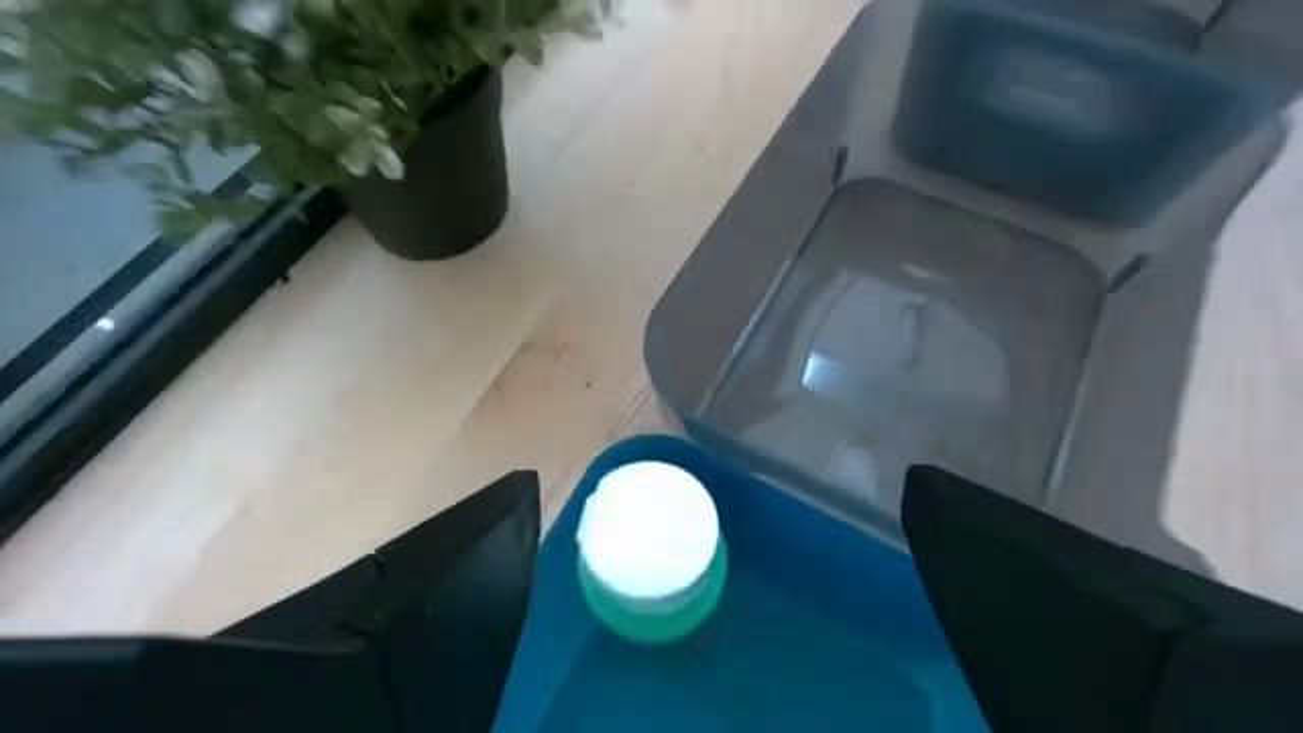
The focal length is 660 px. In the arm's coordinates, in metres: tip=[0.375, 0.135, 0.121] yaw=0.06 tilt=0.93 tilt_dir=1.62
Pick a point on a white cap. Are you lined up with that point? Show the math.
White cap: pixel (652, 534)
Where the gripper would land, going straight down: (710, 527)
Offset right in the picture ~ -0.011 m
Offset up in the picture ~ -0.001 m
Picture right, in the arm's axes = (cos(yaw), sin(yaw)) = (cos(0.06), sin(0.06)) = (0.998, 0.060)
Picture up, in the arm's axes = (-sin(yaw), cos(yaw)) = (-0.060, 0.998)
Move = offset right * picture right + offset up * picture up = -0.011 * (0.998, 0.060) + (-0.001) * (-0.060, 0.998) = (-0.011, -0.002) m
New position = tip + move = (0.375, 0.135) + (-0.011, -0.002) = (0.364, 0.133) m
Length of the move = sqrt((-0.011)**2 + (-0.002)**2) = 0.011 m
Lined up (within 0.02 m)? 0.011 < 0.02, so yes
